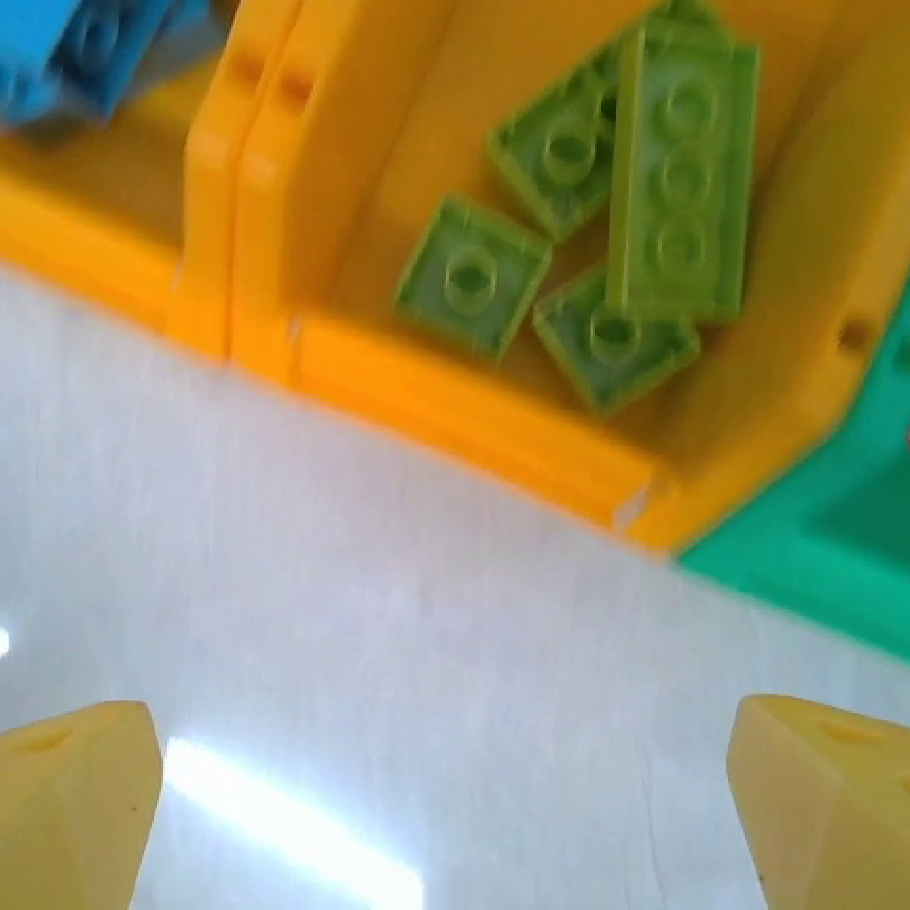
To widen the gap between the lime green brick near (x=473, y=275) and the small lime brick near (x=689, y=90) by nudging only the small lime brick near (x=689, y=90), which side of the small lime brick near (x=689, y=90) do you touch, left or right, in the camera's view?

left

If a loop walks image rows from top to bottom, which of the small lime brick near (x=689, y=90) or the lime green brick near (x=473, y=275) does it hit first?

the small lime brick

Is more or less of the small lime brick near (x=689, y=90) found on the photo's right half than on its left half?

more

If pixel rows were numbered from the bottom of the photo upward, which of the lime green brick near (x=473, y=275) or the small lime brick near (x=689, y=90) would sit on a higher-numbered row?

the small lime brick

